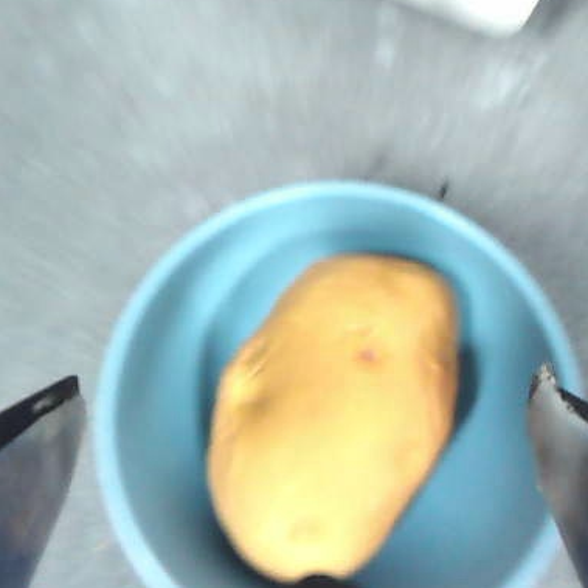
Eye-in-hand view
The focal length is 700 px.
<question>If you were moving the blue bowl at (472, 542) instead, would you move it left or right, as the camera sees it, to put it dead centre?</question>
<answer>Left.</answer>
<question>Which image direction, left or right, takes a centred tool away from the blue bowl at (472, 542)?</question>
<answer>Left.</answer>
